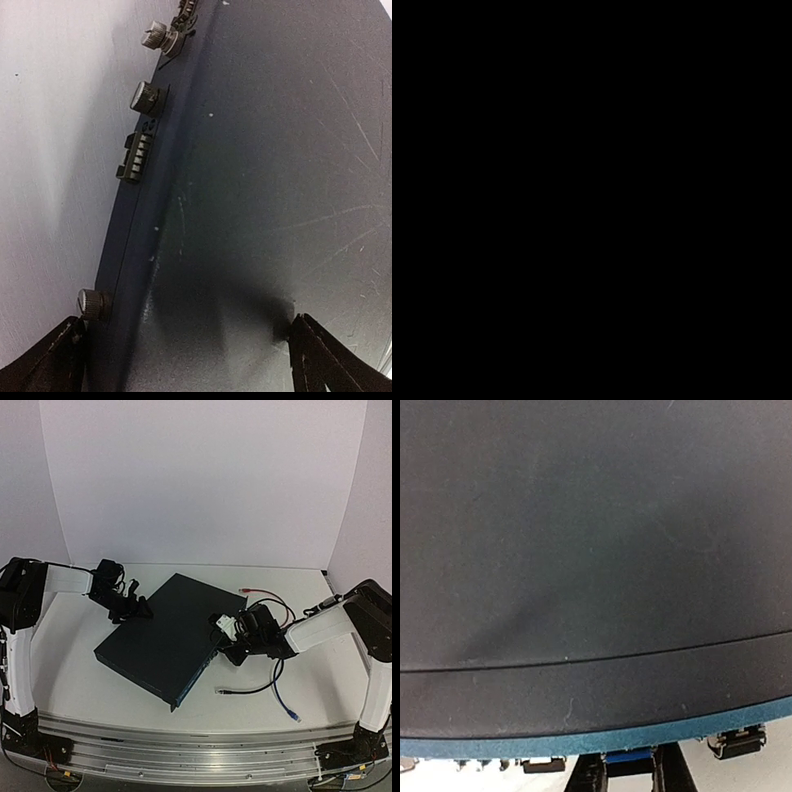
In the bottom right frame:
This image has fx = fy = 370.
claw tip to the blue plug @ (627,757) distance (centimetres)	1.6
